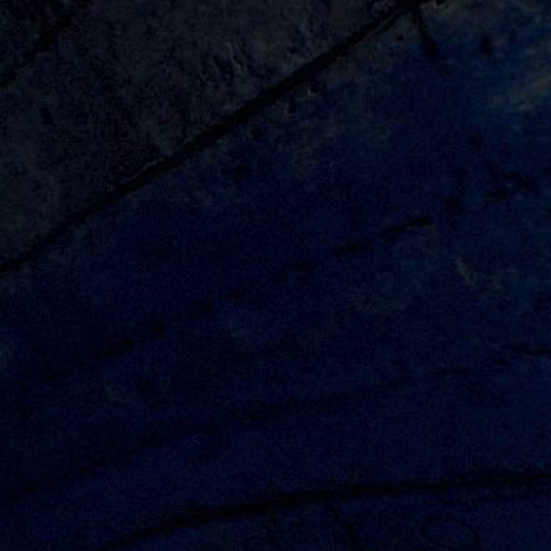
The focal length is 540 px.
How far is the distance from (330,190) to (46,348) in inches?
39.8

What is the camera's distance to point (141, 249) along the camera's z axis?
1.29m

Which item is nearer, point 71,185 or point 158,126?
point 158,126

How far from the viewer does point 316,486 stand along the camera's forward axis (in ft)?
4.92

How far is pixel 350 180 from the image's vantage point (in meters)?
0.99

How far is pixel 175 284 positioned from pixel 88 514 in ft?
3.35

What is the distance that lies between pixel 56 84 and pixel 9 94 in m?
0.14

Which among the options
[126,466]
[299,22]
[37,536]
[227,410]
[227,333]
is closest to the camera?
[299,22]

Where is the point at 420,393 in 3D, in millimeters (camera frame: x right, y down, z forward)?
(316, 257, 1189)

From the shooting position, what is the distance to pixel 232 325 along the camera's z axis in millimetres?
1304

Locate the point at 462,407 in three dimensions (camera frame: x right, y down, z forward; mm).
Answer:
(398, 280, 1164)

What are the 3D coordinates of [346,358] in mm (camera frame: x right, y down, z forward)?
(159, 185, 1219)

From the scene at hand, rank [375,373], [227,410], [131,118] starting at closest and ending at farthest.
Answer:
1. [131,118]
2. [375,373]
3. [227,410]

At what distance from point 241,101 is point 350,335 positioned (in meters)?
0.54

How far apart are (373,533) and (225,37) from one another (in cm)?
131

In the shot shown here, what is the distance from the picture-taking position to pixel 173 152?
1109 millimetres

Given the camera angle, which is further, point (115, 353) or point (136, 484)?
point (136, 484)

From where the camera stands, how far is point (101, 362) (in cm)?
152

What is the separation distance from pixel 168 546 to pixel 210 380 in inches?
30.4

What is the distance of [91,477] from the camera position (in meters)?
1.76

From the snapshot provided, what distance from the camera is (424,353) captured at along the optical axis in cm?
113

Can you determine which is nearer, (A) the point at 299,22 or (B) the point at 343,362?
(A) the point at 299,22

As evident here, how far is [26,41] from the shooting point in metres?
1.11
